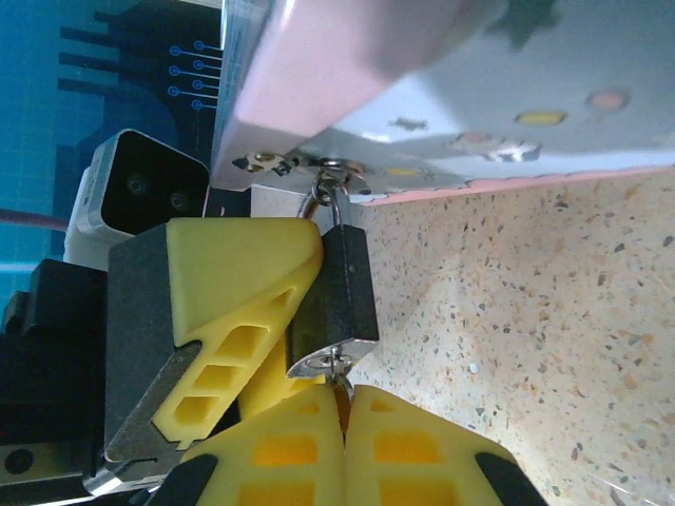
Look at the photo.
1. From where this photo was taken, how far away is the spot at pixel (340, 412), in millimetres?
78 mm, roughly.
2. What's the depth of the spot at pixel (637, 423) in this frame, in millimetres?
Roughly 86 mm from the viewpoint.
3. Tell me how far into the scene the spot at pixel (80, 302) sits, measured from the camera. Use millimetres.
Approximately 129 mm.
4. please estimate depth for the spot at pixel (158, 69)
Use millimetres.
I'd say 711 mm.
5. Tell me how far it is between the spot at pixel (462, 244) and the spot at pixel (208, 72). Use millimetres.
Somewhere around 736 mm.
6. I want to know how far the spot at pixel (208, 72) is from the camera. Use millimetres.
I'd say 740 mm.
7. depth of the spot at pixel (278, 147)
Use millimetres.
88 mm or so.
